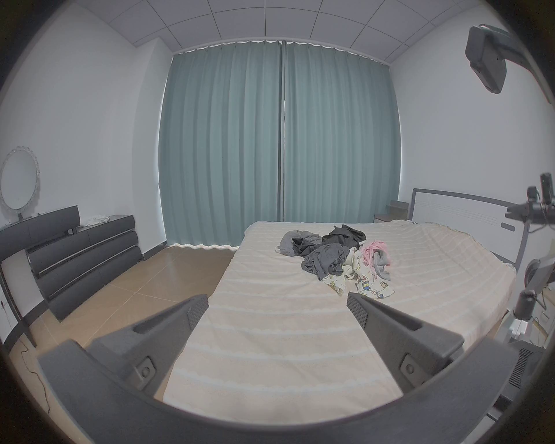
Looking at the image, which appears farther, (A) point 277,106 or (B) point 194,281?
(A) point 277,106

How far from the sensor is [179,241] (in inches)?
73.89

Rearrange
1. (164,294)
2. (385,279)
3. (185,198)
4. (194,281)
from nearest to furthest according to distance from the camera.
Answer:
(385,279) < (164,294) < (194,281) < (185,198)

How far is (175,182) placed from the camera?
166.2 cm

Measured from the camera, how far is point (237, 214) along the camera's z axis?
1.79 metres

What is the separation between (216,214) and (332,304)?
66.63 inches

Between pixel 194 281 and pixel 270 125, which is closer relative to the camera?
pixel 194 281

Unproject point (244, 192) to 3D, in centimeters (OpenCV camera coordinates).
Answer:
(-37.7, -34.3, 172.7)

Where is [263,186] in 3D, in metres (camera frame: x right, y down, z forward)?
(-0.149, -0.405, 1.708)

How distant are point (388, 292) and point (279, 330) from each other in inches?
16.97

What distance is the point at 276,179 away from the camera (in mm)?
1689

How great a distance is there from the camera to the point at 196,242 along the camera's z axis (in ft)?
6.23

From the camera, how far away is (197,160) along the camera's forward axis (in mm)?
1620

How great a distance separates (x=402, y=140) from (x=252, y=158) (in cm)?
212.4

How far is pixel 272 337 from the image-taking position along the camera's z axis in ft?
1.06

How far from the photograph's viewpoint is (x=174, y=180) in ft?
5.43

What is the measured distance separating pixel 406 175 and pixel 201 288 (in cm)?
273.5

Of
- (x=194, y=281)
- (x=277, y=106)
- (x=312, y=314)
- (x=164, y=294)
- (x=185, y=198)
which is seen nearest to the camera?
(x=312, y=314)

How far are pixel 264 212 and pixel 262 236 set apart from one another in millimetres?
687

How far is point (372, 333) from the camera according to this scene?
6.4cm

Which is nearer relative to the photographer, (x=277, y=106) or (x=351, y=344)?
(x=351, y=344)

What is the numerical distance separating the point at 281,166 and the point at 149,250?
1934 mm

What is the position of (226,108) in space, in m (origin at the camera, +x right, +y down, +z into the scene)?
(-0.604, -1.353, 1.478)
